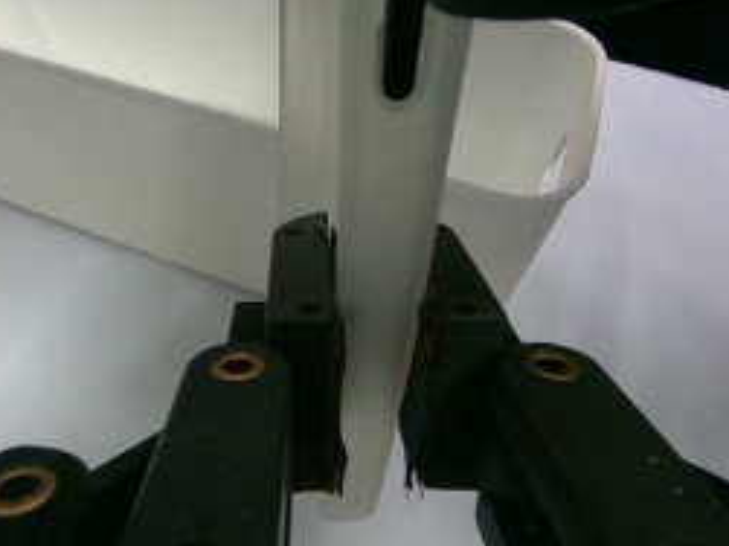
Out of point (x=591, y=198) and point (x=45, y=349), closest to the camera is point (x=45, y=349).
Of point (x=312, y=437) and point (x=524, y=33), the one with the larger depth is point (x=524, y=33).
Of the two, point (x=94, y=149) and point (x=318, y=425), the farther is point (x=94, y=149).
The actual distance between point (x=591, y=198) and point (x=207, y=140) is close to 19.8cm.
Along the camera's viewing axis, point (x=207, y=140) is 18.8cm out.
